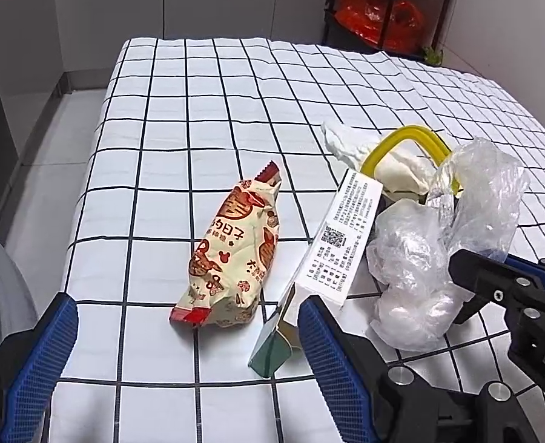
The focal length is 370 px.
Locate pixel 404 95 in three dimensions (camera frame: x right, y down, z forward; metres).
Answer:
(0.182, -0.160, 0.452)

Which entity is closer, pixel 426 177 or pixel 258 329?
pixel 258 329

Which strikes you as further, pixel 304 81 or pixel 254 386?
pixel 304 81

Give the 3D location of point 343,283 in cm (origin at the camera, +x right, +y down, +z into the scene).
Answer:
(3.3, 2.9, 17.0)

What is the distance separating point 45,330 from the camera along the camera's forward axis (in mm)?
81

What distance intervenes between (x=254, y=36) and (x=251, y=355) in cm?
117.4

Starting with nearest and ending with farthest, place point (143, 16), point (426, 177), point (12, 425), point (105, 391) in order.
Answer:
point (12, 425) < point (105, 391) < point (426, 177) < point (143, 16)

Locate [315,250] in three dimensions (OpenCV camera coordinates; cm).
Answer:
(2.1, 1.4, 17.9)

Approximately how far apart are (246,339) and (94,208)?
13.7 cm

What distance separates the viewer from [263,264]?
0.681 ft

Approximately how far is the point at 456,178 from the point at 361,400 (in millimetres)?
183

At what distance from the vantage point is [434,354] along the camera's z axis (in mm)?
209

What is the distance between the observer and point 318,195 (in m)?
0.287

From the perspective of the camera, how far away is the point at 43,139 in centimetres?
92.0

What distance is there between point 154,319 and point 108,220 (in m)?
0.081

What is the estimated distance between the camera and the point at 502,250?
0.166 meters

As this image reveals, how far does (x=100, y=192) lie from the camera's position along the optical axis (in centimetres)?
24.5

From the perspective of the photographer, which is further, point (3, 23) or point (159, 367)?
point (3, 23)

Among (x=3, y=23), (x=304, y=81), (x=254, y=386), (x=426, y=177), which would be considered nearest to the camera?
(x=254, y=386)

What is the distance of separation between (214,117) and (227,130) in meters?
0.025

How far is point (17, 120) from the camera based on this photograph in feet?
2.313

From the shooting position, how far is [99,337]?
17.5 centimetres

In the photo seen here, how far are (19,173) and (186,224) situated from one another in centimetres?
78.4
